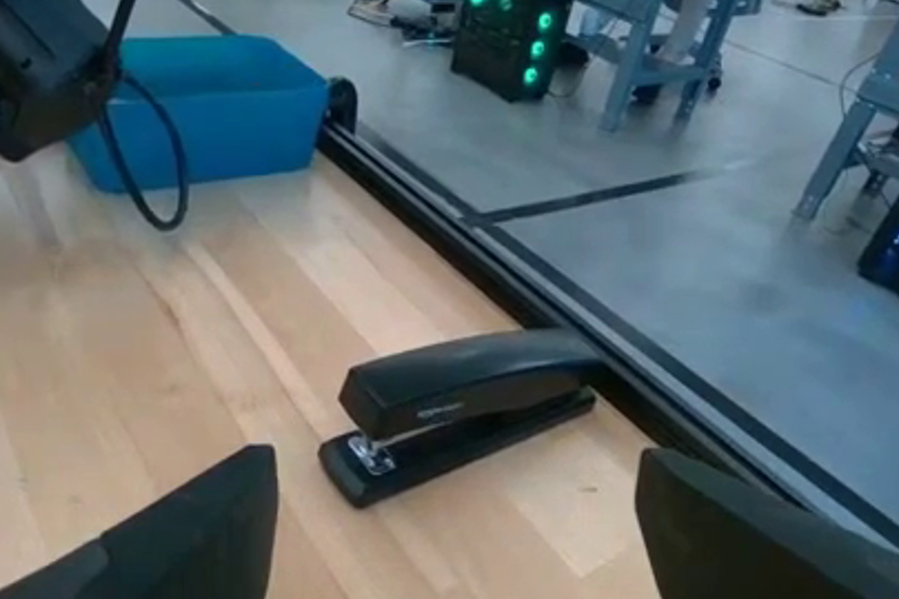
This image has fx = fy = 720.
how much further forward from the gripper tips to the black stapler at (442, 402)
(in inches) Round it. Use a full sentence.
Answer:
The approach depth from the fingertips to the black stapler at (442, 402) is about 8 inches.
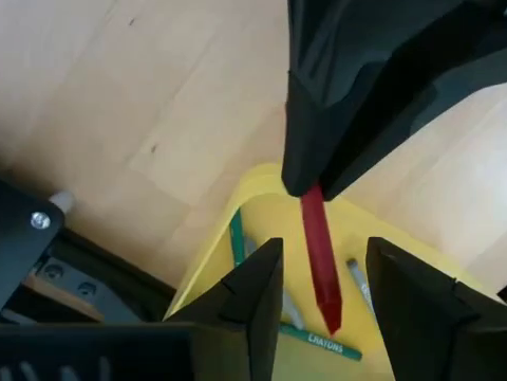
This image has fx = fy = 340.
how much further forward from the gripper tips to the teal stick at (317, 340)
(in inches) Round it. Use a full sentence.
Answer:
The approach depth from the fingertips to the teal stick at (317, 340) is about 4 inches.
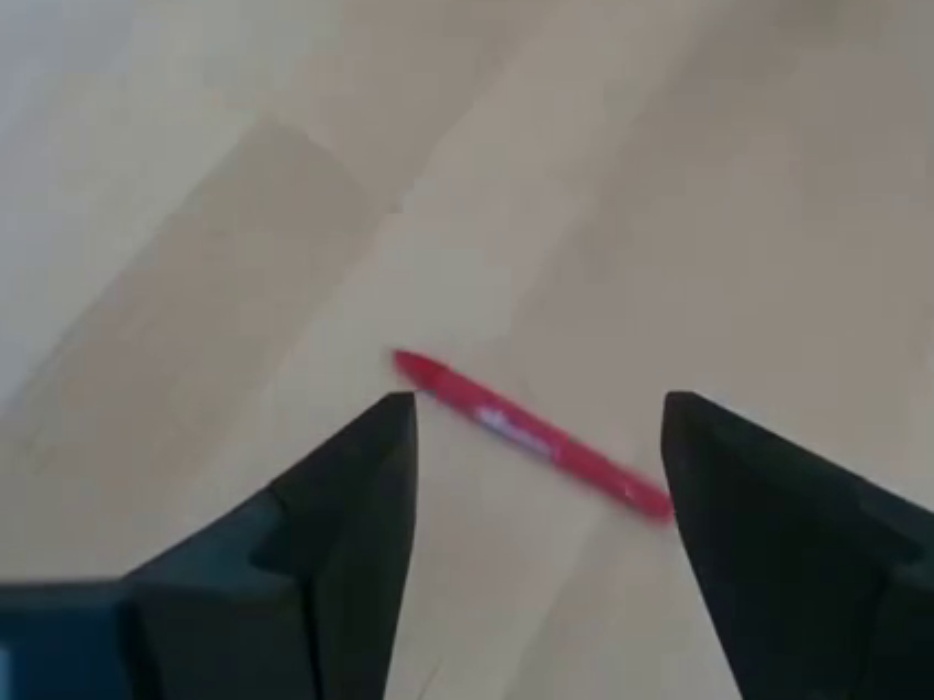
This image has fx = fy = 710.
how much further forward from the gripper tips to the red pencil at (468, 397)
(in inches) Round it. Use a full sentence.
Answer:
The approach depth from the fingertips to the red pencil at (468, 397) is about 3 inches.
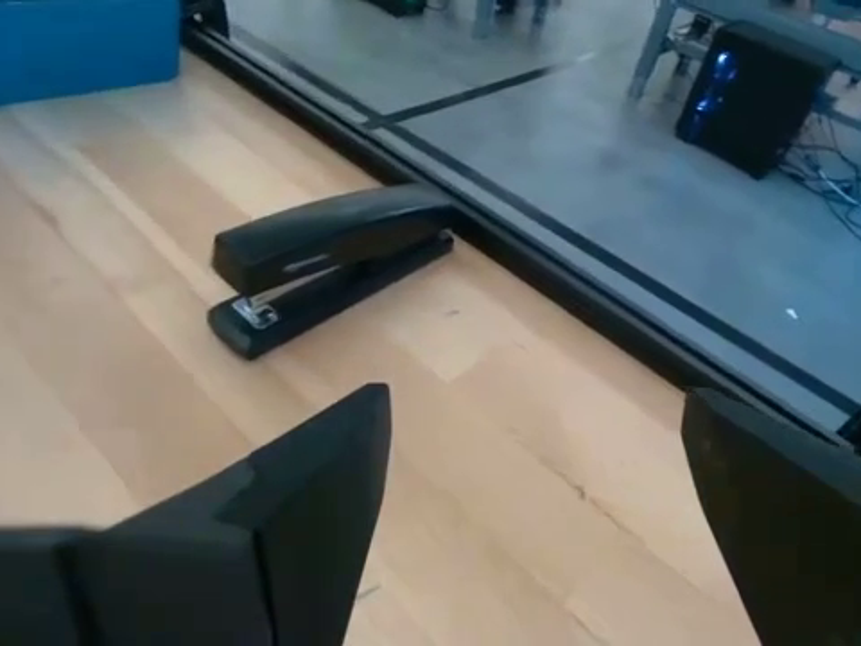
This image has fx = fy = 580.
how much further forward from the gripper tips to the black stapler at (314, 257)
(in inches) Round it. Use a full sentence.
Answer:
The approach depth from the fingertips to the black stapler at (314, 257) is about 7 inches.
